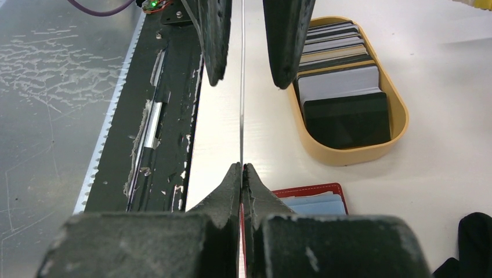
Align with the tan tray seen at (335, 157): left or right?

right

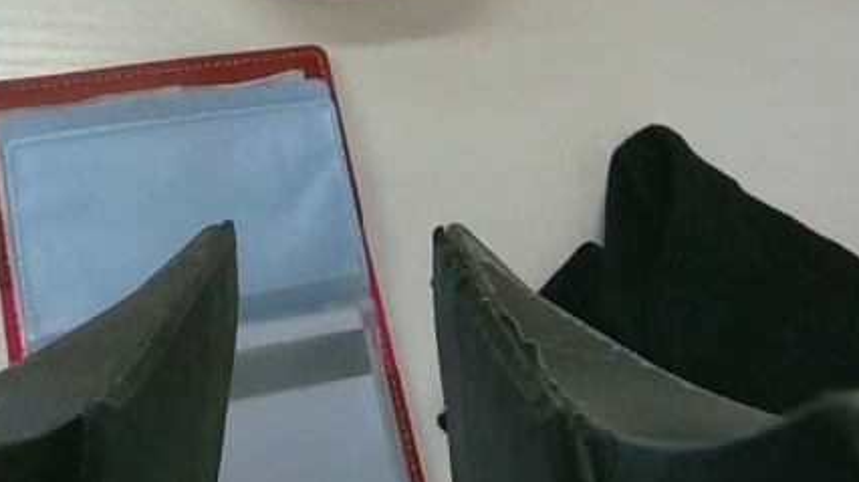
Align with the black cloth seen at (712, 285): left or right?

right

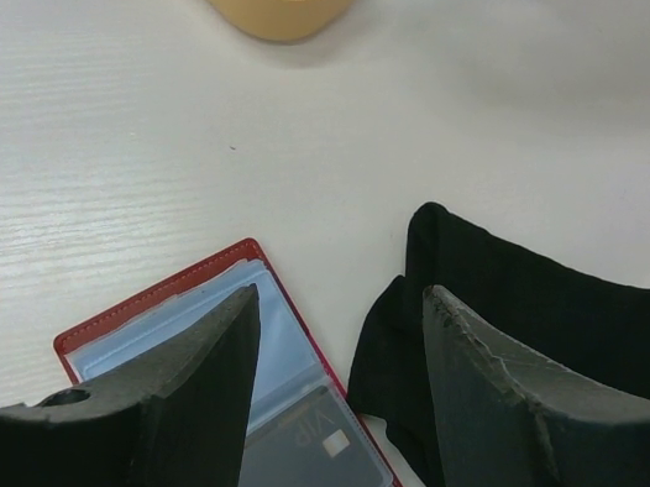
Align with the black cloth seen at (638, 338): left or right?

right

